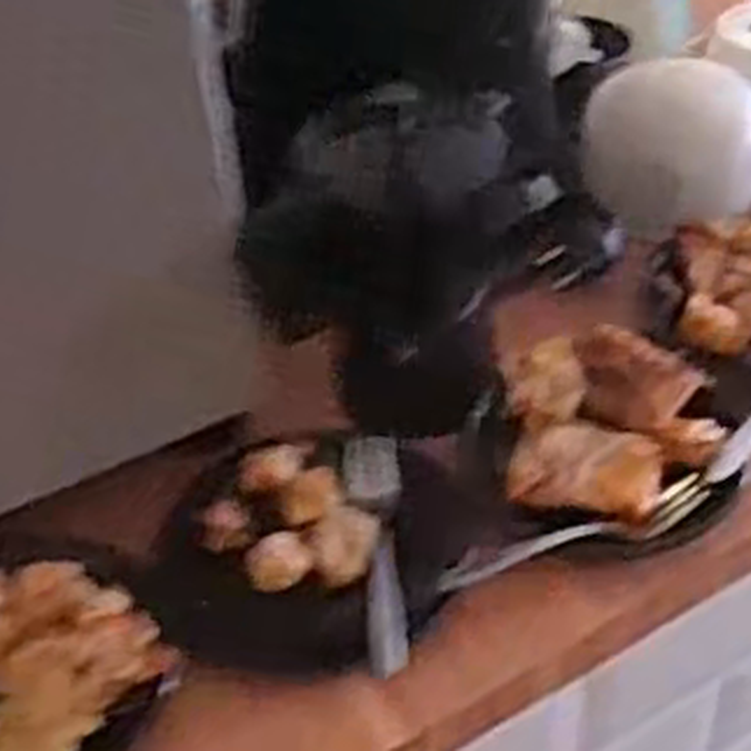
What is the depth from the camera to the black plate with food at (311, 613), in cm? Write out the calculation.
Opposite edges: (158, 547), (466, 547)
Actual size parallel to the image plane: about 14.9 cm
Apparent size = 466 - 158 = 308 px
Focal length: about 1380 px
Distance from the camera = focal length * actual size / apparent size = 1380 * 14.9 / 308 = 66.8 cm
